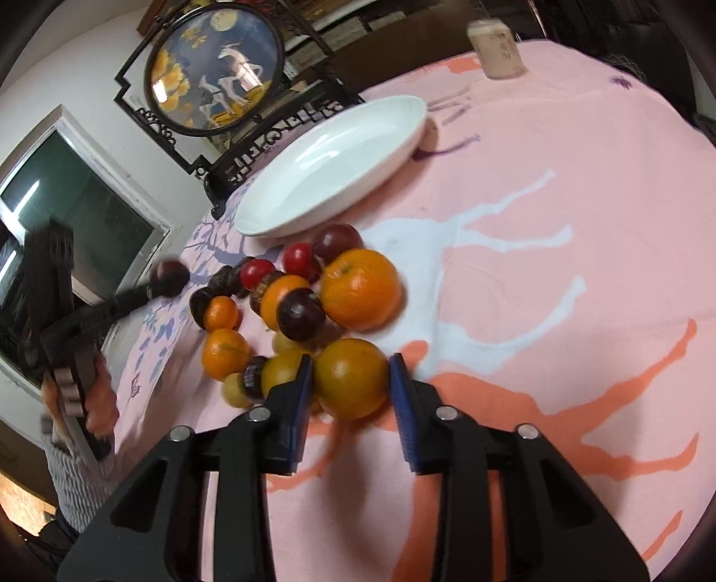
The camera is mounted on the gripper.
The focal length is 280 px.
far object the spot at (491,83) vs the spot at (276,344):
spot at (491,83)
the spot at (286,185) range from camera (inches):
14.0
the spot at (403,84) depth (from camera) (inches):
16.5
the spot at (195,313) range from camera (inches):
10.1
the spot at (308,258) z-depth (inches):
7.6
